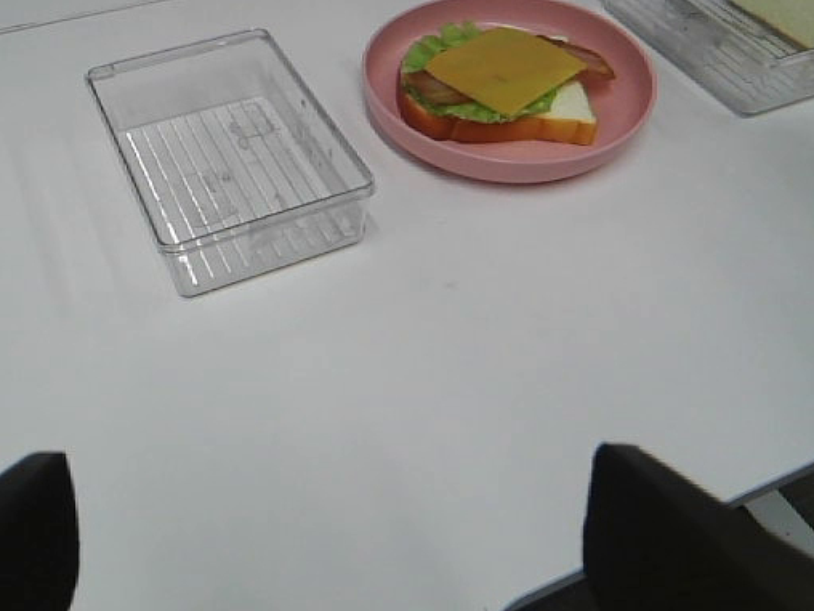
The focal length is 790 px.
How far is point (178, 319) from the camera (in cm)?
46.1
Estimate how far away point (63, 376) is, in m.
0.434
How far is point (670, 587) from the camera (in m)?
0.096
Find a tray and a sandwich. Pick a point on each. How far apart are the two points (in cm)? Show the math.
Tray: pixel (228, 153), depth ≈ 56.0 cm
Sandwich: pixel (499, 82), depth ≈ 55.7 cm
Offset in the image plane ≈ 19.7 cm
Depth offset = 56.0 - 55.7 = 0.3 cm
Straight-line distance = sqrt(offset in the image plane^2 + depth offset^2) = sqrt(19.7^2 + 0.3^2) = 19.7 cm
